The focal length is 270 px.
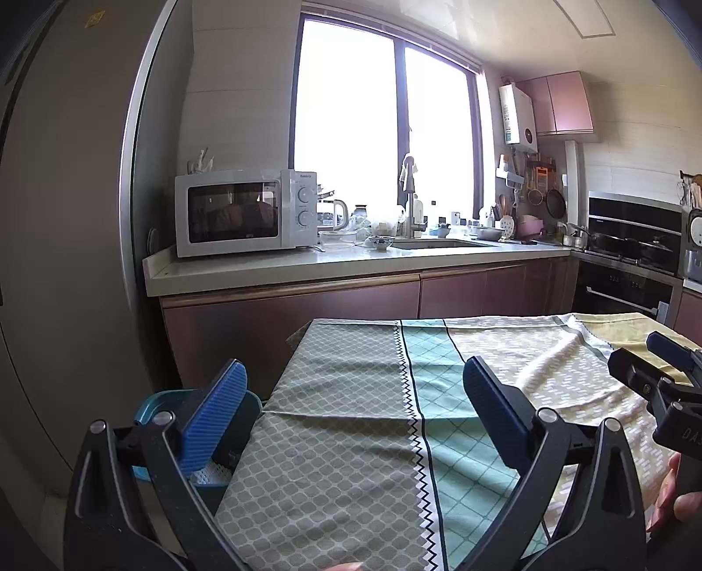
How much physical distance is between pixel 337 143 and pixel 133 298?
3.967ft

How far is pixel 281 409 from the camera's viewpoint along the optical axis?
261mm

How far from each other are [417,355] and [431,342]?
58 mm

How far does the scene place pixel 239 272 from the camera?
57.4cm

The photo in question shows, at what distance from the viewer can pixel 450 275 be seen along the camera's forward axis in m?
0.858

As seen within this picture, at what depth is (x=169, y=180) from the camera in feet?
2.397

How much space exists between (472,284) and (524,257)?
1.360 feet

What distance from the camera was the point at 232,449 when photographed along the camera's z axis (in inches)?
13.98

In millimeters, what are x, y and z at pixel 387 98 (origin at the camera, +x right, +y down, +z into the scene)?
(205, -1111, 1335)

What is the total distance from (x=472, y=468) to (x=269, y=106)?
1339 mm

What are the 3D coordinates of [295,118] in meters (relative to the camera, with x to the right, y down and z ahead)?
(-0.283, -0.807, 1.121)

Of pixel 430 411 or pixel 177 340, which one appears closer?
pixel 430 411

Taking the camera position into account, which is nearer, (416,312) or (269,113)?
(416,312)

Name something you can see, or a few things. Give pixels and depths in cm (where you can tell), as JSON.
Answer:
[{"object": "kitchen counter", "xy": [306, 268], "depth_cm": 64.4}, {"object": "teal bin", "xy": [149, 406], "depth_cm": 28.7}, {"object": "stove", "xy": [631, 250]}, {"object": "white microwave", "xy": [245, 213], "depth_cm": 73.0}, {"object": "tall grey fridge", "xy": [66, 220]}]

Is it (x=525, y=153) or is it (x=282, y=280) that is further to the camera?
(x=525, y=153)

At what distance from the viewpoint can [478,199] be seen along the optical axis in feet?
5.993

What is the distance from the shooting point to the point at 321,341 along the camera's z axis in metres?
0.426

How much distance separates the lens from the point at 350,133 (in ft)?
4.260
